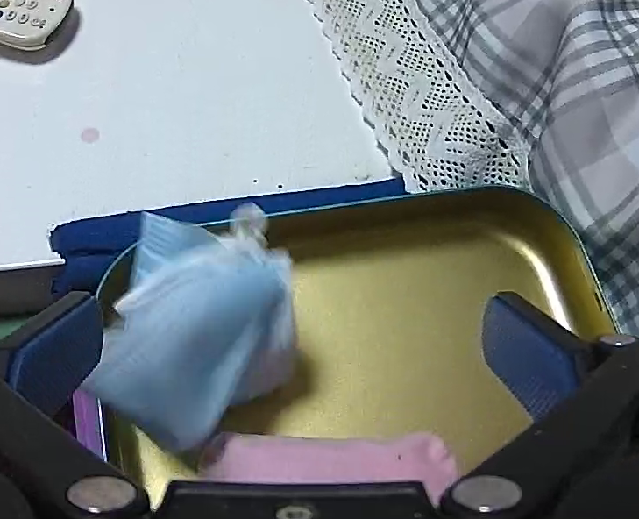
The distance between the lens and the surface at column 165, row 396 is 20.2 cm.
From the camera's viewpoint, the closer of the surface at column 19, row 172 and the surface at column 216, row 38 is the surface at column 19, row 172.
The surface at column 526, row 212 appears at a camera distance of 27.9 cm.
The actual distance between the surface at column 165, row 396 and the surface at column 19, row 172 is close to 16.7 cm.
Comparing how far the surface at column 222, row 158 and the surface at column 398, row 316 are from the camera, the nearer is the surface at column 398, row 316.
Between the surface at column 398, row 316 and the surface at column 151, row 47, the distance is 20.9 cm.
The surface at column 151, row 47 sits 35.4 cm from the camera.
